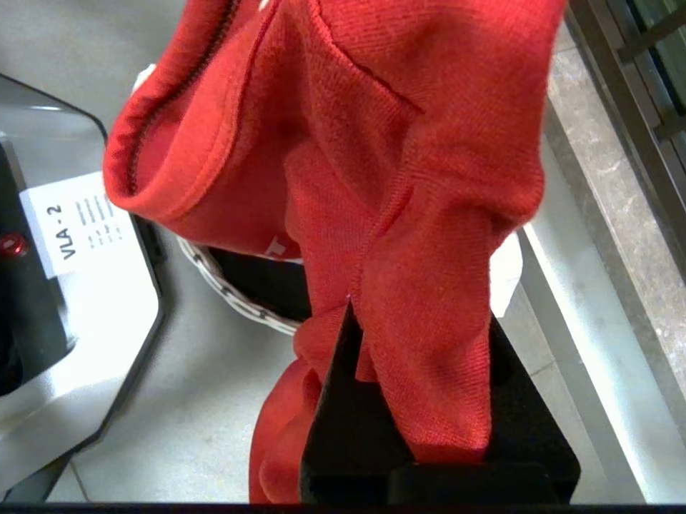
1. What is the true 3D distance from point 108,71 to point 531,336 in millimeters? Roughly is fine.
860 millimeters
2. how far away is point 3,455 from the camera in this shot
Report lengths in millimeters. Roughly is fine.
469 millimeters
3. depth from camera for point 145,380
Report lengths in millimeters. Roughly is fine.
727 millimeters
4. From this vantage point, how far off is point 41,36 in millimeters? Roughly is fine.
758 millimeters
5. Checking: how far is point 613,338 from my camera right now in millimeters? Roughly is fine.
734 millimeters
